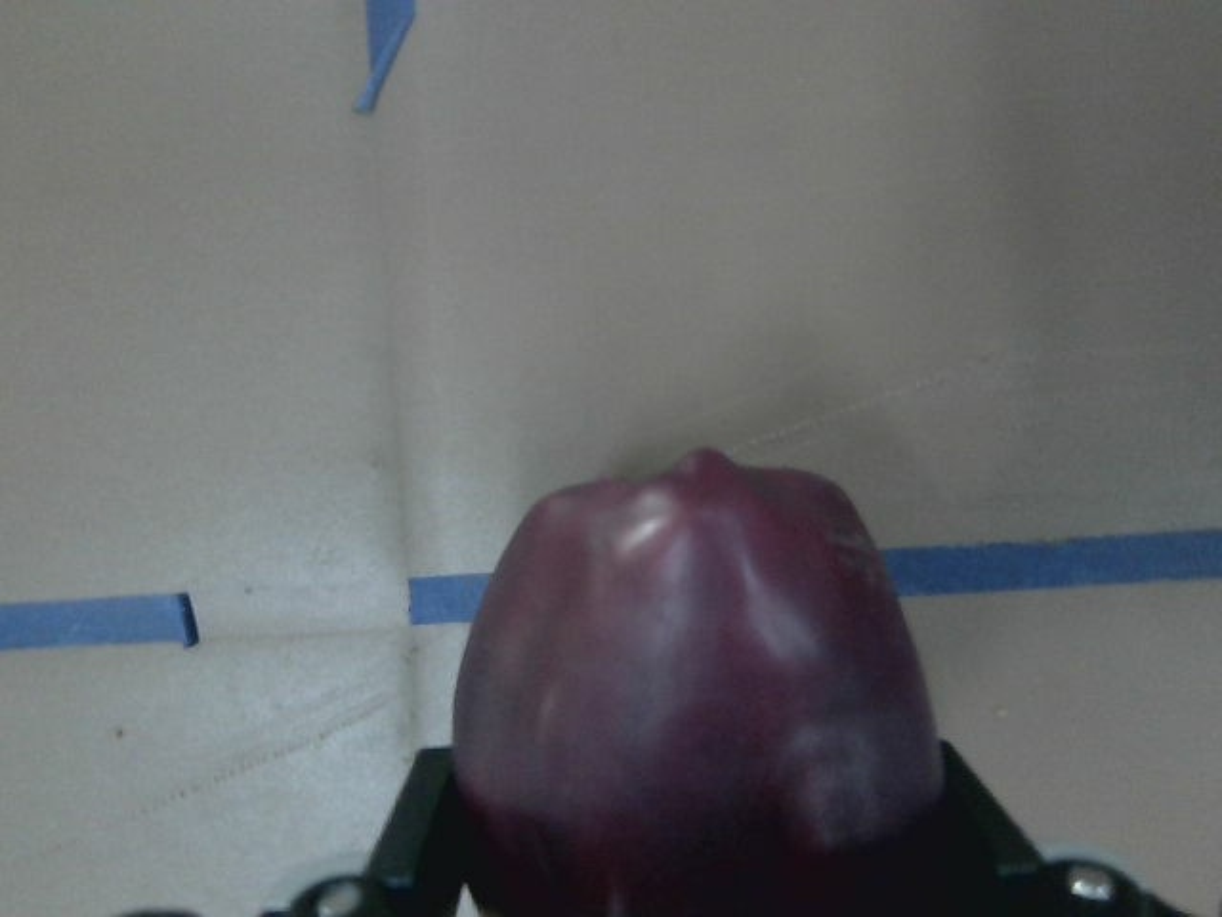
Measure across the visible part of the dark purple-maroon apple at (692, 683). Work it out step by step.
Real span ~ 8.8 cm
Opposite edges: (459, 683), (923, 683)
Span in pixels = 923 - 459 = 464 px
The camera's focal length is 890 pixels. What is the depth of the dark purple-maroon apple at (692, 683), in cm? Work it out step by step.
Depth = focal length * real span / span in pixels = 890 * 8.8 / 464 = 16.9 cm
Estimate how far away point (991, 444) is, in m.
0.178
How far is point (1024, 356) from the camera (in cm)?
17.7
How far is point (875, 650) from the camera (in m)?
0.161
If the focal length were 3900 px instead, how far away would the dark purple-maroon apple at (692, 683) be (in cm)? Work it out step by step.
Depth = focal length * real span / span in pixels = 3900 * 8.8 / 464 = 74.0 cm
